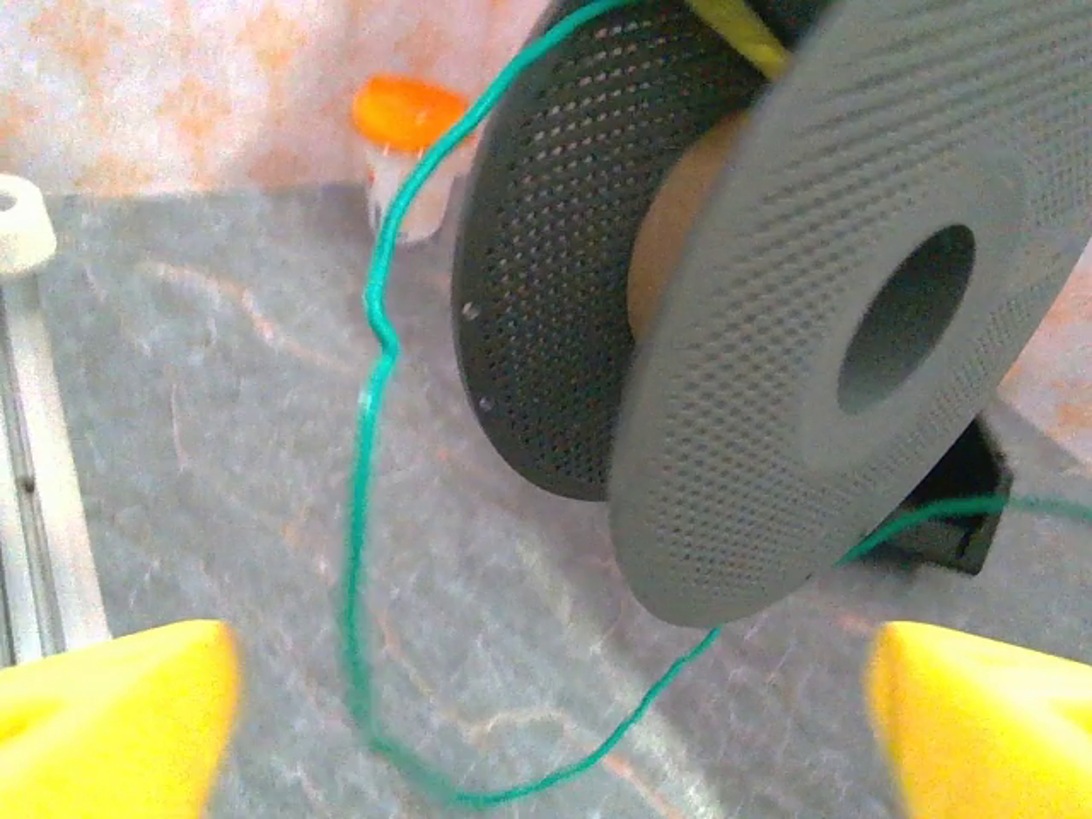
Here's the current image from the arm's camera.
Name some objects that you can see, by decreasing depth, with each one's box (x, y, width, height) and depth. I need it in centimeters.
clear jar orange lid: [351, 75, 118, 79], 49.3 cm
white metal rail: [0, 174, 111, 493], 30.7 cm
green wire: [341, 0, 751, 810], 30.3 cm
gray plastic spool: [609, 0, 483, 626], 13.6 cm

